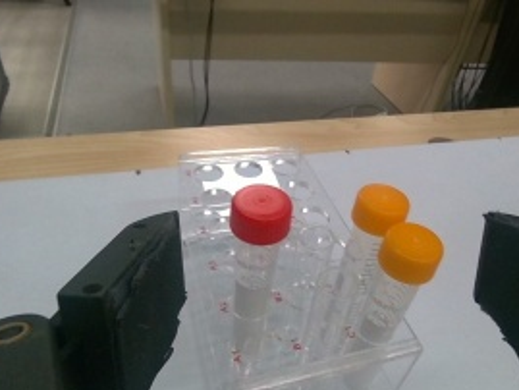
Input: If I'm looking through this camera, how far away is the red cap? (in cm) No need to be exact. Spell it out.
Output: Fourteen centimetres
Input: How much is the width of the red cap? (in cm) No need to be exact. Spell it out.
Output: Two centimetres
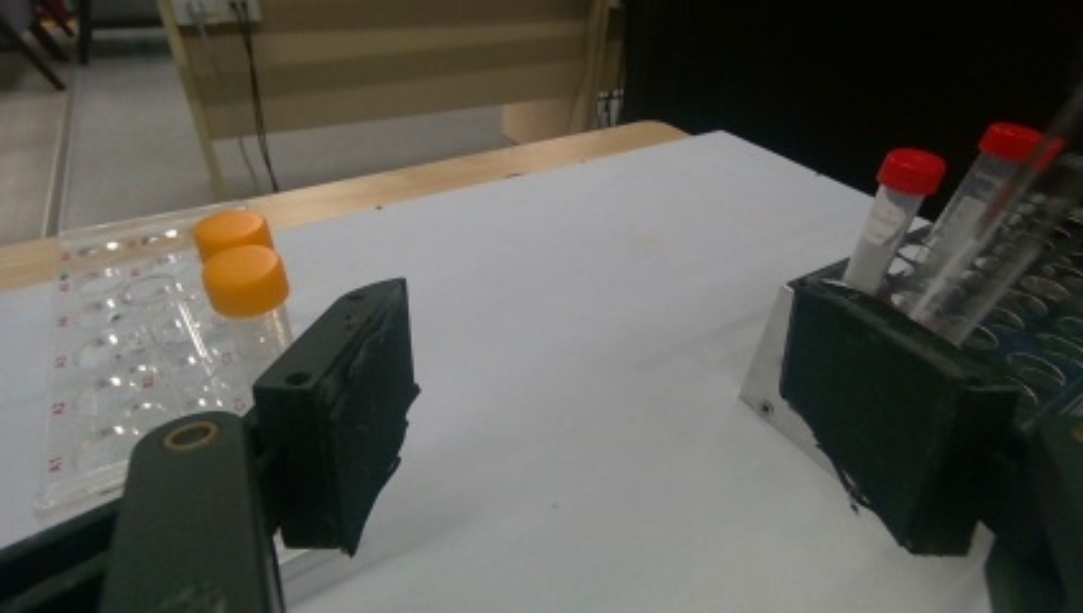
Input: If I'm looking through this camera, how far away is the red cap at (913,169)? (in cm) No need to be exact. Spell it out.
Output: Twenty-one centimetres
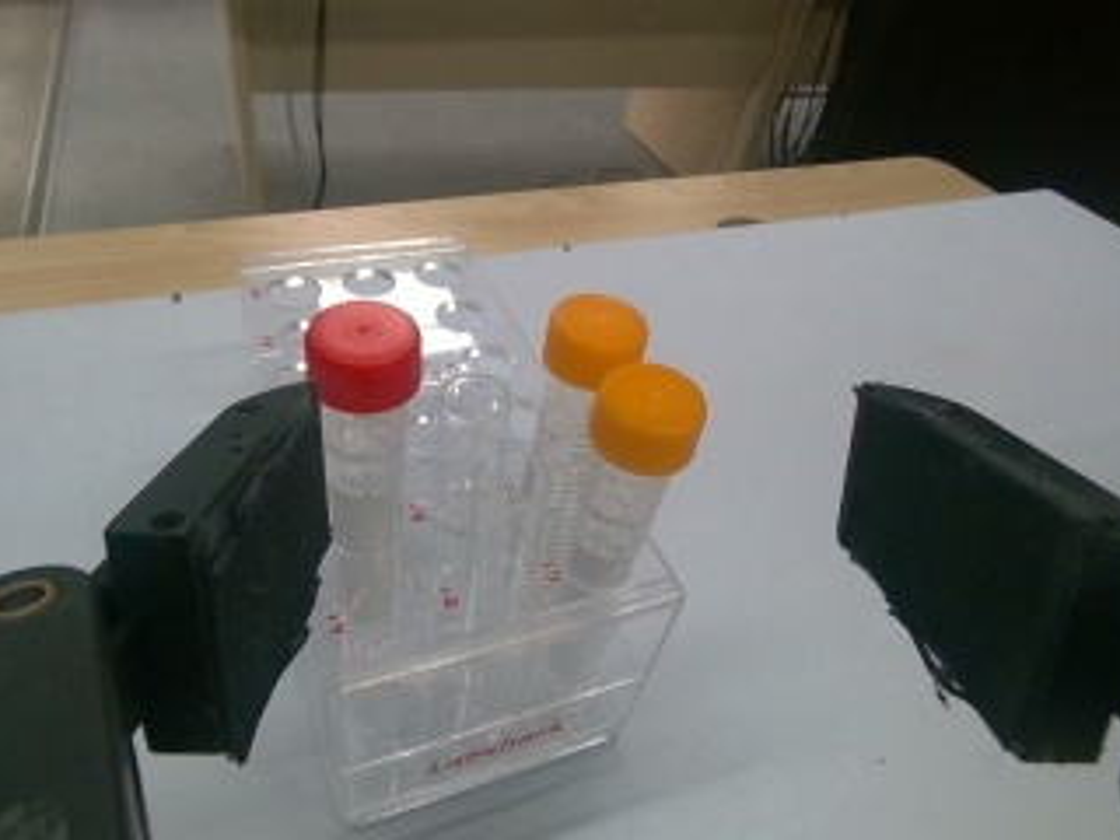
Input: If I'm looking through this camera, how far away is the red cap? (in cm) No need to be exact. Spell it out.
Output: Fourteen centimetres
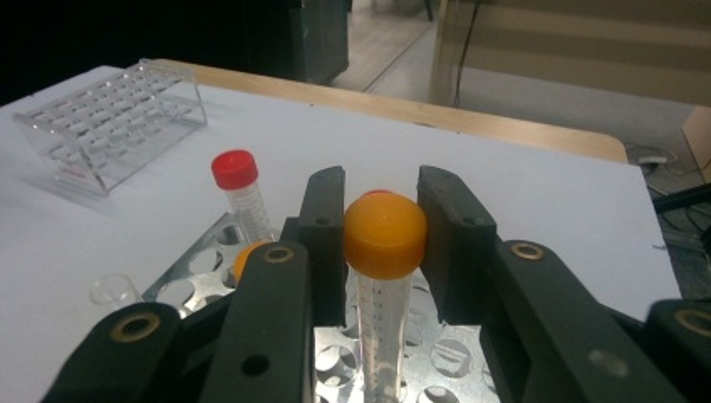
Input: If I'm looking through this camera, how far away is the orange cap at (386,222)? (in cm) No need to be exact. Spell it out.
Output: Nine centimetres
